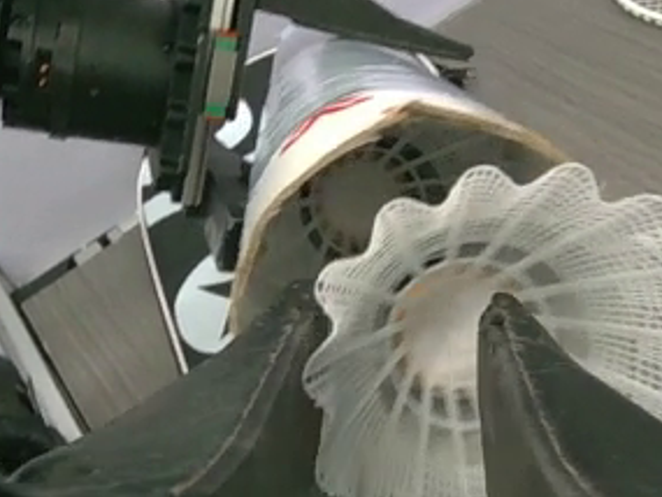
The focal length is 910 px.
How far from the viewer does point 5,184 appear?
0.712m

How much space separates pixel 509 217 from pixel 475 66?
1.853 ft

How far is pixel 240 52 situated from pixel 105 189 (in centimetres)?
48.2

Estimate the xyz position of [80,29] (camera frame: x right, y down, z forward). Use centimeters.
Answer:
(-8.3, -7.3, 30.6)

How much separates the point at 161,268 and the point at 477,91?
0.848ft

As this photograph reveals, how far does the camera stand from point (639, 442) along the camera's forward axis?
8.4 centimetres

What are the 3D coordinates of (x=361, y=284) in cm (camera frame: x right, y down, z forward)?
(0.5, 0.6, 14.3)

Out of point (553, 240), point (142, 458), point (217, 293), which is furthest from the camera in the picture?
point (217, 293)

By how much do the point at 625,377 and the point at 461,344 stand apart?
2.8 cm

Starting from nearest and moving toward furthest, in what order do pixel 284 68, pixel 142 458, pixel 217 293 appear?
pixel 142 458 → pixel 284 68 → pixel 217 293

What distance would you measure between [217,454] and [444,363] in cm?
7.8

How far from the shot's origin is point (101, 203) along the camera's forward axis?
0.762 metres

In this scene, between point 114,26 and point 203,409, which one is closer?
point 203,409

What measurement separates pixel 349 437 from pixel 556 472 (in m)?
0.077

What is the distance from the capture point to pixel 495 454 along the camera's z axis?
4.60 inches

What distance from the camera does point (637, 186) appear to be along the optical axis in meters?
0.547

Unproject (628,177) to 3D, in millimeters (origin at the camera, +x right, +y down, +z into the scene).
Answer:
(186, -44, 553)

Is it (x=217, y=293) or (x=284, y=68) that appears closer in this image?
(x=284, y=68)

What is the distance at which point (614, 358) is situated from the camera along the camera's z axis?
0.147 m

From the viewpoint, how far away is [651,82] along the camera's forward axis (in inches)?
23.83

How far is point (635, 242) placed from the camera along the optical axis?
0.142 meters

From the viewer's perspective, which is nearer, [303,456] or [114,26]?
[303,456]

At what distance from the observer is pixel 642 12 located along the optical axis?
653 mm
